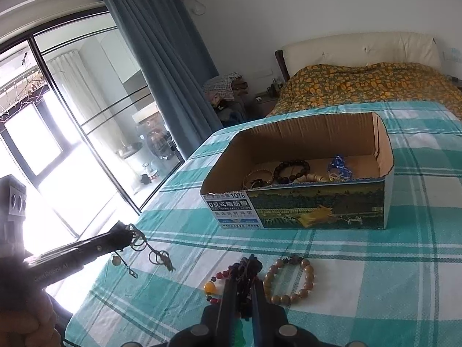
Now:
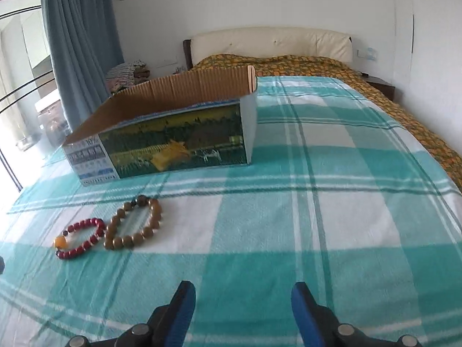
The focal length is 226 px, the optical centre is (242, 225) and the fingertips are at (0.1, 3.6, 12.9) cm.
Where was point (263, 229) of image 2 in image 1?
[397, 298]
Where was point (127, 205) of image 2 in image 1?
[280, 262]
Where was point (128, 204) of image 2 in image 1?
[280, 261]
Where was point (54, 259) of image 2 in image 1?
[203, 302]
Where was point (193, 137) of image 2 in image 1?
[341, 204]
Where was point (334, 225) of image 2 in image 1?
[447, 296]
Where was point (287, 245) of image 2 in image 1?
[412, 314]
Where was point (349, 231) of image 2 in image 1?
[456, 302]
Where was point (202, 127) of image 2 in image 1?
[350, 198]
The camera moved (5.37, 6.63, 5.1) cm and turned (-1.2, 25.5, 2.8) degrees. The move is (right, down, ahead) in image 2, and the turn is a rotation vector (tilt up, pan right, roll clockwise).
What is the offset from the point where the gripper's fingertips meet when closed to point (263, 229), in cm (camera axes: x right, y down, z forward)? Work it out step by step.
Same point in image 1: (397, 298)
Lens distortion: too large to triangulate
Depth by eye ≈ 20.2 cm
Right of the camera = (x − centre x) × depth / focal length = (263 − 242) × 20.2 / 226 = 1.9 cm
Down from the camera = (y − centre y) × depth / focal length = (229 − 225) × 20.2 / 226 = 0.4 cm
From the fingertips = (right, down, depth) − fingertips = (1.9, 0.4, 20.2) − (0.1, 3.6, 12.9) = (1.8, -3.2, 7.3) cm
If I closed now, would that point be between the fingertips? no
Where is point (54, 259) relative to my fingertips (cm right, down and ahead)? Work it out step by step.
Same point in image 1: (203, 302)
Lens distortion: too large to triangulate
Depth by eye ≈ 20.2 cm
Right of the camera ≈ -23.0 cm
Down from the camera ≈ 4.1 cm
From the fingertips = (right, down, depth) − fingertips = (-23.0, 4.1, 20.2) − (0.1, 3.6, 12.9) = (-23.1, 0.5, 7.3) cm
If I closed now, would that point be between the fingertips? no
